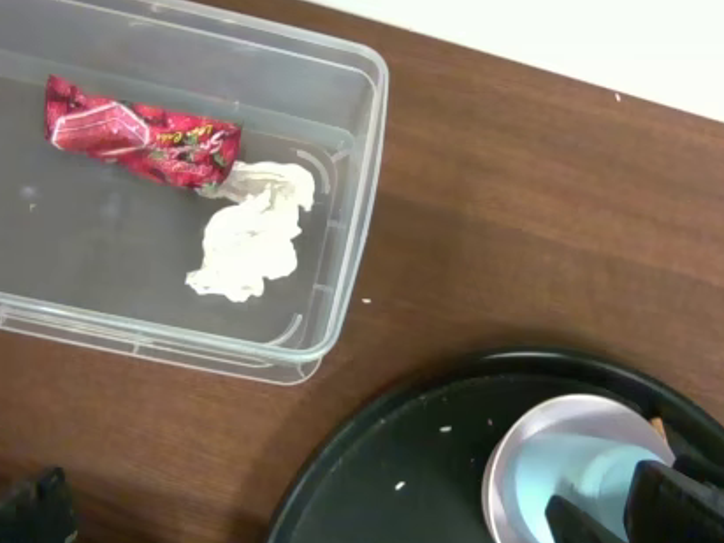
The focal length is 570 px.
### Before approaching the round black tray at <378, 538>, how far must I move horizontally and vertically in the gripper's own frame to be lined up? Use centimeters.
It's 1.4 cm to the right and 21.5 cm down.

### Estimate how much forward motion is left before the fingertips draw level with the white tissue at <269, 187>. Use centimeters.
About 29.4 cm.

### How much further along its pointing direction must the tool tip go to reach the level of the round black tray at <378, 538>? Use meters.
Estimated 0.175 m.

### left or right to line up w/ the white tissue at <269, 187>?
Going by the photo, left.

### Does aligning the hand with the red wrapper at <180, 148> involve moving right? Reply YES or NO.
NO

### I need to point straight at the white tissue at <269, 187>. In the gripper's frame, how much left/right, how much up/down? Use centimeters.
In the gripper frame, pointing the fingers straight at the white tissue at <269, 187> calls for a shift of 5.6 cm to the left and 3.0 cm down.

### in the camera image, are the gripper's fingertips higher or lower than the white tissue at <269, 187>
The gripper's fingertips are lower in the camera image.

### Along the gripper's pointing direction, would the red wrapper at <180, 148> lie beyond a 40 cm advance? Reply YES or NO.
NO

